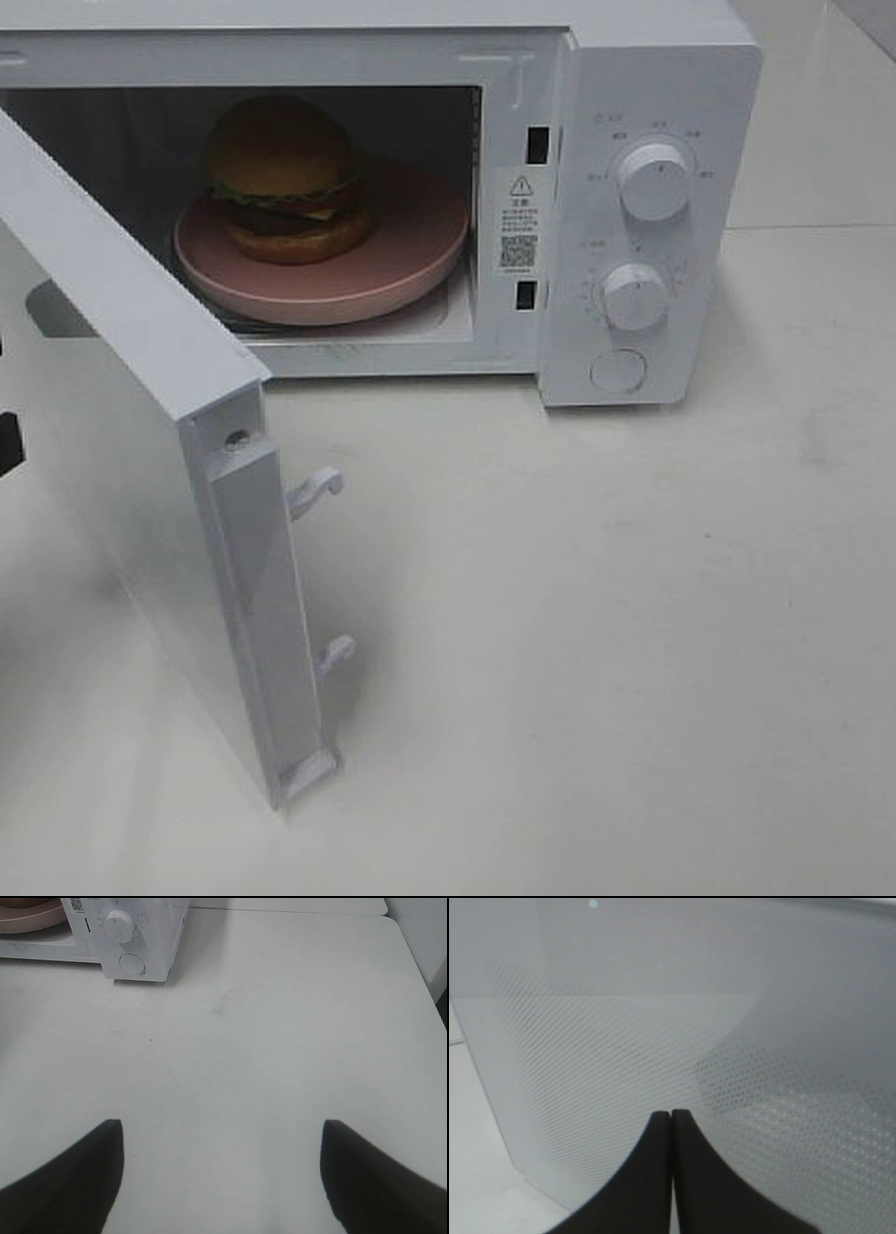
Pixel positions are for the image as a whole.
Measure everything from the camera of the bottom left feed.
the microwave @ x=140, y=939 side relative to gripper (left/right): left
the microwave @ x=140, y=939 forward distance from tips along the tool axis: 386 millimeters
